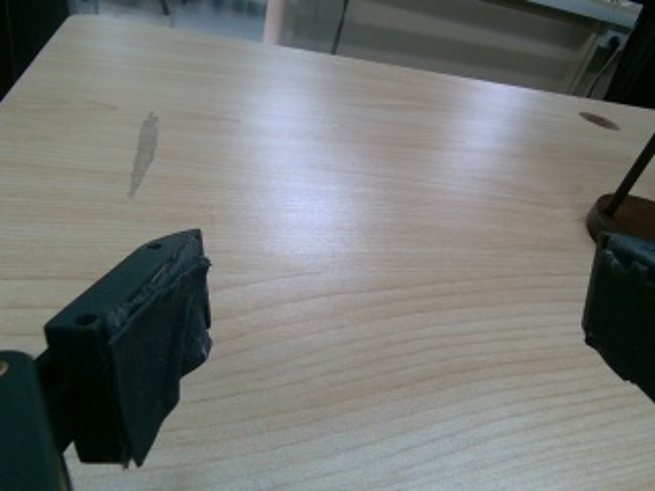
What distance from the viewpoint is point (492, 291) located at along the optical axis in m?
0.205

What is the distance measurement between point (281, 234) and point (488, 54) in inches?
67.99

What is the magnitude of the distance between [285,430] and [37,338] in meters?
0.082

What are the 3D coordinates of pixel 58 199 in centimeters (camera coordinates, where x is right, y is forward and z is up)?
(-11.6, 19.8, 2.0)

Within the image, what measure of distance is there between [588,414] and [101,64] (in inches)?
14.25

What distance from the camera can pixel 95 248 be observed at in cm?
17.8

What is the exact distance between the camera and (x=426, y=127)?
359mm

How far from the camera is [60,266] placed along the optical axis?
6.58 inches

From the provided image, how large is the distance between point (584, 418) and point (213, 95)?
0.297 meters

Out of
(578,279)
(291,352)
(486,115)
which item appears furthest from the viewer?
(486,115)

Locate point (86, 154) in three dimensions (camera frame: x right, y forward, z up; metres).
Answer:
(-0.121, 0.230, 0.046)

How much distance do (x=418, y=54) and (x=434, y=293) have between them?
1597 millimetres

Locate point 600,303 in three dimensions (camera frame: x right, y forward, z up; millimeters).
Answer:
(58, 90, -12)

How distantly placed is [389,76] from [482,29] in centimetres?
137.2

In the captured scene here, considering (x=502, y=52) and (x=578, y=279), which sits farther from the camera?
(x=502, y=52)

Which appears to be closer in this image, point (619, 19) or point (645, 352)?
point (645, 352)

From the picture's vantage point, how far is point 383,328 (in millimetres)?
173

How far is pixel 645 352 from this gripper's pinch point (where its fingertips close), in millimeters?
57

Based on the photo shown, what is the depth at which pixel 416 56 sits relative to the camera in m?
1.597

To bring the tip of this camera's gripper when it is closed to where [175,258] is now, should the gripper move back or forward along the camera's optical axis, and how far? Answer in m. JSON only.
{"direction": "back", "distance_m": 0.027}

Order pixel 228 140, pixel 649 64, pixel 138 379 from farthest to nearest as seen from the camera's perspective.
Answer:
1. pixel 649 64
2. pixel 228 140
3. pixel 138 379

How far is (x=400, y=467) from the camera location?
0.130m

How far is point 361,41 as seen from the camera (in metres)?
1.525

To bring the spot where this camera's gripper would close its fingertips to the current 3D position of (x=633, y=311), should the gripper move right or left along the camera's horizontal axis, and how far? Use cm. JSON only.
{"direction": "right", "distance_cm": 4.3}

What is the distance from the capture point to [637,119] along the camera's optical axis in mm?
555

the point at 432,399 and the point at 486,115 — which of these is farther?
the point at 486,115

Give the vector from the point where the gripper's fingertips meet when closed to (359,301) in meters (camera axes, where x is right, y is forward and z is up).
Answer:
(-0.003, 0.072, -0.021)
